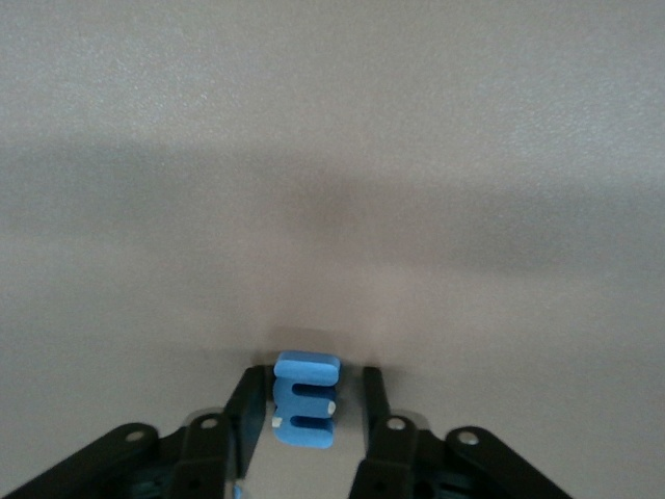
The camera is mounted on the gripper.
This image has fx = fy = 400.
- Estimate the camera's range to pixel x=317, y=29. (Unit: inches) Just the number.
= 5.0
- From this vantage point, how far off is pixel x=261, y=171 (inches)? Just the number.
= 5.5
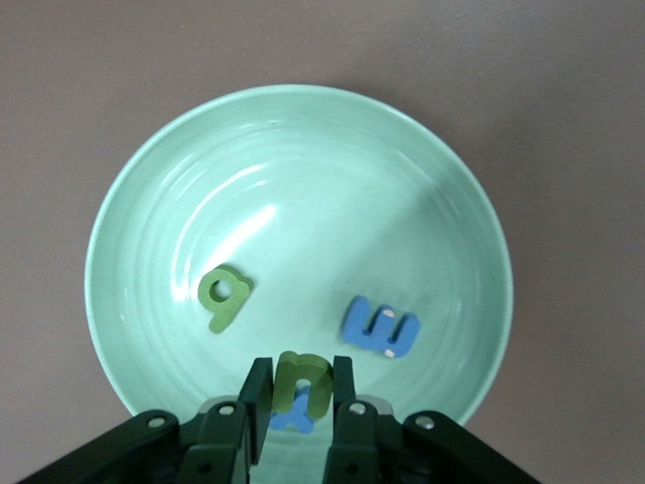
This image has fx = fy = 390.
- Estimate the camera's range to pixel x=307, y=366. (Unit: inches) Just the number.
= 5.9
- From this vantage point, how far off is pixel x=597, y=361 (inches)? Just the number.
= 8.3
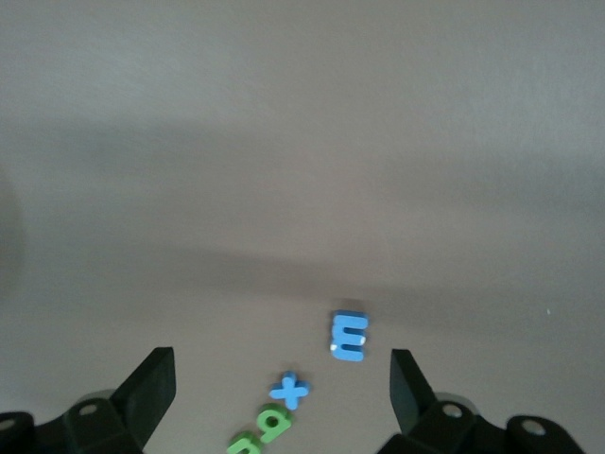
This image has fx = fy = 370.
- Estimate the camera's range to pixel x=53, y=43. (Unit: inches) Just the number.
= 9.5
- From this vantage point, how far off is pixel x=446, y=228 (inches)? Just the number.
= 9.6
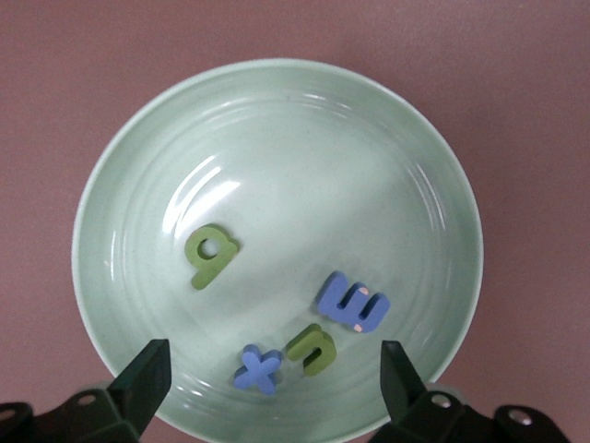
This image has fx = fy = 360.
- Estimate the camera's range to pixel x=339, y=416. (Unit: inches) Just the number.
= 8.0
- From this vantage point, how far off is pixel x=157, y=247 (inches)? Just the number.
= 7.5
